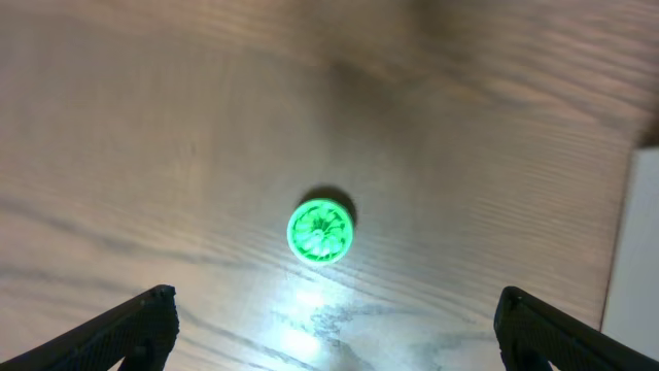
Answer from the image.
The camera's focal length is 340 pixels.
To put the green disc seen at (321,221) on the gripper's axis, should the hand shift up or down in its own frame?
Down
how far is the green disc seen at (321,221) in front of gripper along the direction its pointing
Approximately 15.2 centimetres
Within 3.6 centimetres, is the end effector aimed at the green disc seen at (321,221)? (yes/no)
No
